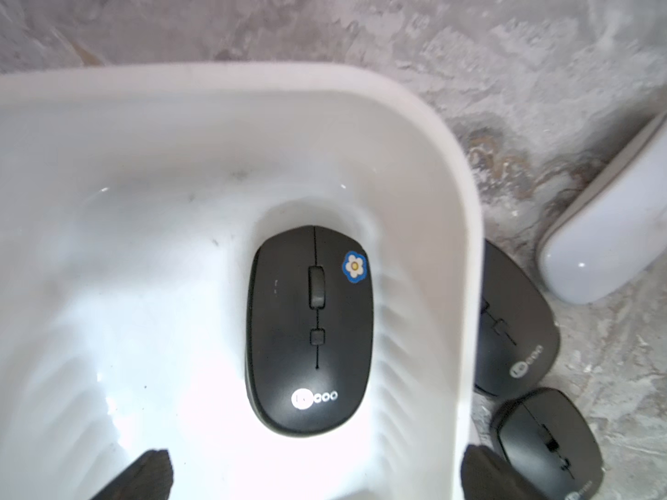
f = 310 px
Prompt: L/R offset to the white mouse near <641, 200> from the tips? Tell me briefly.
Response: Approximately 162 mm right.

Prompt: State the lateral offset of the white storage box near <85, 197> with respect to the gripper tips. Tell me briefly.
Response: Roughly 91 mm left for the white storage box.

Prompt: How far is it, along the gripper's heading, from the fingertips to the white storage box? Tell me briefly.
Response: 62 mm forward.

Prompt: the black mouse near <309, 302> less than 30 mm from the end effector fingertips
(yes/no)
Response: no

Prompt: Self-check: in my camera frame, up or down to aim at the white storage box? Tell me briefly.
Response: Needs to go up.

